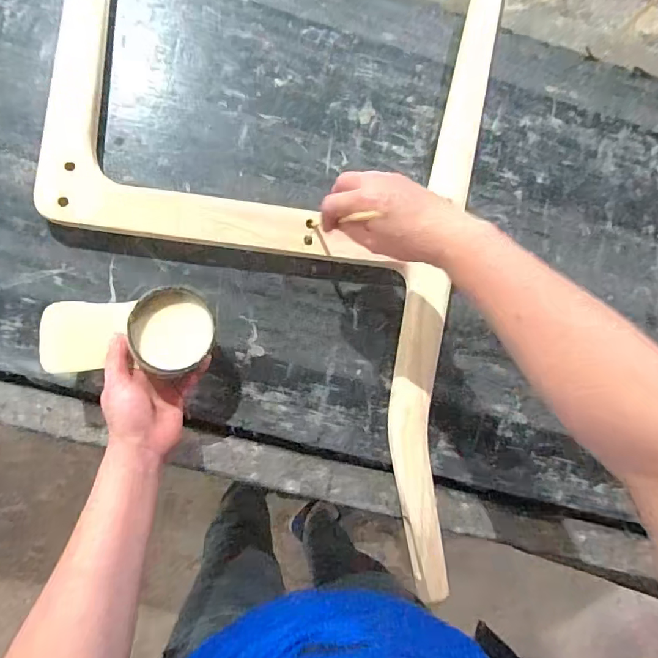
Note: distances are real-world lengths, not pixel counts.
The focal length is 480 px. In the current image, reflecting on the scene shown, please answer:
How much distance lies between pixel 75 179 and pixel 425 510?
0.53 metres

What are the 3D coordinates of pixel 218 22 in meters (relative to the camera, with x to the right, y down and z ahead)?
(-0.138, -0.379, 0.554)

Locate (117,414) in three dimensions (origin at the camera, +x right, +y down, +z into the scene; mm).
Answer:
(-191, 76, 423)

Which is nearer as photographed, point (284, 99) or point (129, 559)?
point (129, 559)

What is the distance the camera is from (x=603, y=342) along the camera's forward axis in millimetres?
321

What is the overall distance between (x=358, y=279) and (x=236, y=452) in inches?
9.61

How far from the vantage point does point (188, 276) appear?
537 millimetres

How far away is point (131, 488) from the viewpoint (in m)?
0.41

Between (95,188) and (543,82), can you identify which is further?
(543,82)

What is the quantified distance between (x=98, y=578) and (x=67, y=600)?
2.3 cm

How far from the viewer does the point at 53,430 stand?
0.52m

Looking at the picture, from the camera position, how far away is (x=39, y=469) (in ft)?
3.75

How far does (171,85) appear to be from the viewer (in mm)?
540

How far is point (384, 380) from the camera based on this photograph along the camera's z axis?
578 mm

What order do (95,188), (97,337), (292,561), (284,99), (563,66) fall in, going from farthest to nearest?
(292,561)
(563,66)
(284,99)
(95,188)
(97,337)

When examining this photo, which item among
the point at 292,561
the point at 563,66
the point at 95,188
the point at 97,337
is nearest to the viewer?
the point at 97,337

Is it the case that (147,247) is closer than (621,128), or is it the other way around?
(147,247)

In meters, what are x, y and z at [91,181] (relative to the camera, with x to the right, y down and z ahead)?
(-0.266, -0.164, 0.502)

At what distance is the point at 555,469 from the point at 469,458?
10.4 centimetres

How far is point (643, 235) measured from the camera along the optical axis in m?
0.65

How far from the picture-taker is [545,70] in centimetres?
62.0

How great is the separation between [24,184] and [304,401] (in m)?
0.40

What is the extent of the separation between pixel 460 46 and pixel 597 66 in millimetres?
193
